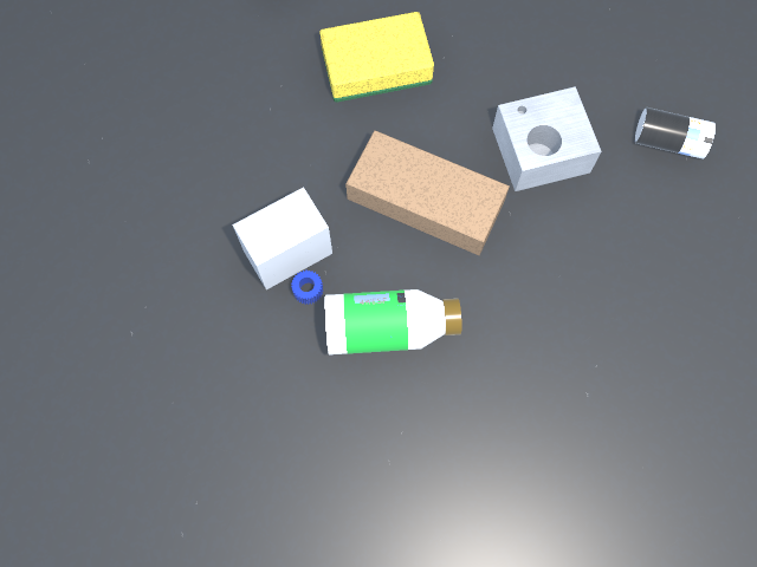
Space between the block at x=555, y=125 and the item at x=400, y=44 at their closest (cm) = 7
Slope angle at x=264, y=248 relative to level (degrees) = 0
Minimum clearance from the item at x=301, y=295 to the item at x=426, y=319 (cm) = 1
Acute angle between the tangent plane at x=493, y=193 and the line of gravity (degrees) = 90
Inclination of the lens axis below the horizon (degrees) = 71
